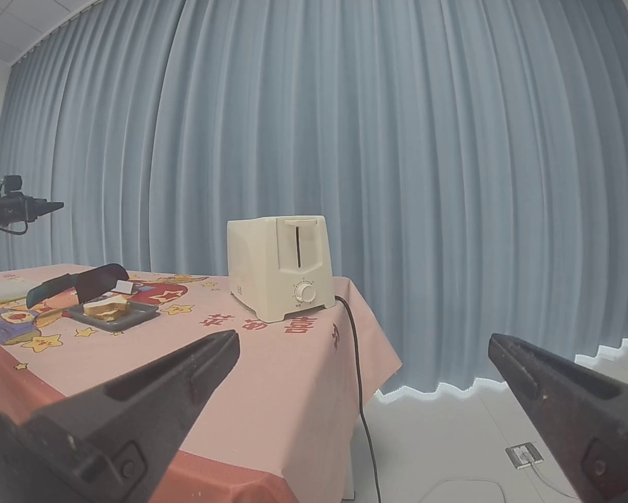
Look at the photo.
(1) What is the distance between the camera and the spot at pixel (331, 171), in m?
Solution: 1.15
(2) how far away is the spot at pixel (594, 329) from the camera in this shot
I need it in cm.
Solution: 91
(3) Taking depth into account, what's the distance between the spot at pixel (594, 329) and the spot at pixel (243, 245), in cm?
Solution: 164
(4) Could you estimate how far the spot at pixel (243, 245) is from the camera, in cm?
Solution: 45
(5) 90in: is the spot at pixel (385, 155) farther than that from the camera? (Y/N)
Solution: N
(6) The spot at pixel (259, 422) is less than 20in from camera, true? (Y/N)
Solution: Y
